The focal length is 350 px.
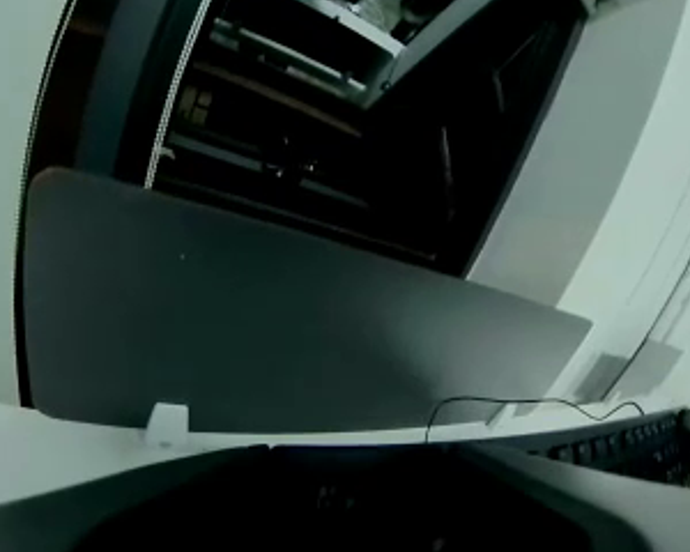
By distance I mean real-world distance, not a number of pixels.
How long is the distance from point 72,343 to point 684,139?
121.1 cm

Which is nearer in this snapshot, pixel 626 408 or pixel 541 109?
pixel 541 109

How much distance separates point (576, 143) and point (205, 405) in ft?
2.690

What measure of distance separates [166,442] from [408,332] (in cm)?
28.4

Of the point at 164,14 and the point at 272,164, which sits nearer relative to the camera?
the point at 164,14

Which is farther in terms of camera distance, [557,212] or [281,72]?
[281,72]

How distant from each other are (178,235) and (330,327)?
0.164m

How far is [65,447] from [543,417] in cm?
85.1

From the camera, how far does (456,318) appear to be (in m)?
0.402

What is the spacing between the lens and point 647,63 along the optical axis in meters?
0.493

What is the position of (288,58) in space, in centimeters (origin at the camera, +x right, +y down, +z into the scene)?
(-26.9, -99.7, 144.2)

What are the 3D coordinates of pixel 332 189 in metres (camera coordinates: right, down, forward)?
(-0.043, -0.279, 1.102)

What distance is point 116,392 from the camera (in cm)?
28.8

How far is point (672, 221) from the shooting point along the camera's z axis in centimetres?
80.0

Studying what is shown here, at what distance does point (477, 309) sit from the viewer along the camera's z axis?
1.332ft

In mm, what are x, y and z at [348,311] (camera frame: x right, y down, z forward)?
(3, 35, 338)

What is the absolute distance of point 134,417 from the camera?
0.308m

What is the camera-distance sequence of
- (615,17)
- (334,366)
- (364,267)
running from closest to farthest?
(364,267) → (334,366) → (615,17)

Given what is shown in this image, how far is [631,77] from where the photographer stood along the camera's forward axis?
1.720 feet

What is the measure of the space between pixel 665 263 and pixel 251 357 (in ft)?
4.456

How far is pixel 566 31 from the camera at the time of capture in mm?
628

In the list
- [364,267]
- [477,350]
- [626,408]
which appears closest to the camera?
[364,267]

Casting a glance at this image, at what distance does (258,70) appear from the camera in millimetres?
1107
